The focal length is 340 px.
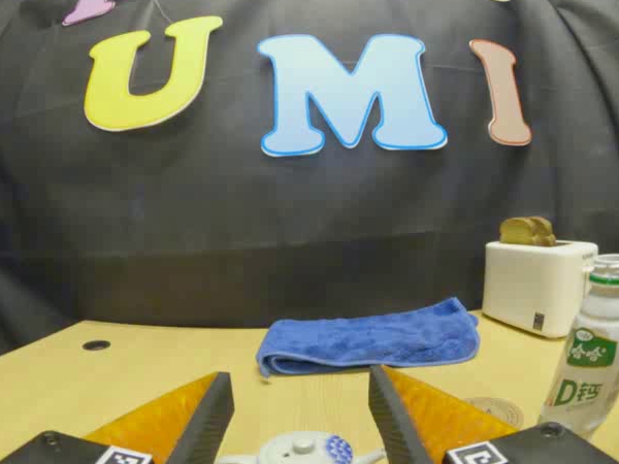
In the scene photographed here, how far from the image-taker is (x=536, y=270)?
1.620 ft

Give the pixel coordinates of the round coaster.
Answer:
(497, 411)

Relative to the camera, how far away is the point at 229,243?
0.714 metres

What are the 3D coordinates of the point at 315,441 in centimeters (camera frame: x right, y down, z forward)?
(0.5, 16.8, 19.2)

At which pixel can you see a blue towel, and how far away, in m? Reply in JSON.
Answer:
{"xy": [366, 336], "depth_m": 0.537}

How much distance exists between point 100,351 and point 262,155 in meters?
0.585

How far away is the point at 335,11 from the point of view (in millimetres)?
714

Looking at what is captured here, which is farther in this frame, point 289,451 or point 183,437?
point 289,451

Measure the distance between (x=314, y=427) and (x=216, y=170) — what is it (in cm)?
59.9

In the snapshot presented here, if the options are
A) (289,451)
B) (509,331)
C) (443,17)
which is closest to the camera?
(289,451)

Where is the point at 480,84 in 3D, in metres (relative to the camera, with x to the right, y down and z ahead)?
(0.459, -0.448, 0.725)

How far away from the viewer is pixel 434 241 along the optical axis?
737 millimetres

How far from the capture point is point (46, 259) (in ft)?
2.200

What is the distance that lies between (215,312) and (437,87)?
0.820 m

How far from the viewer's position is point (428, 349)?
0.483 meters

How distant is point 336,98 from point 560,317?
68.9cm

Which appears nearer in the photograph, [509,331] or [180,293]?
[509,331]

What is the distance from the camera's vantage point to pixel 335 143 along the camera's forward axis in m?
0.716

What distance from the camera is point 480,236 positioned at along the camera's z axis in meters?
0.744
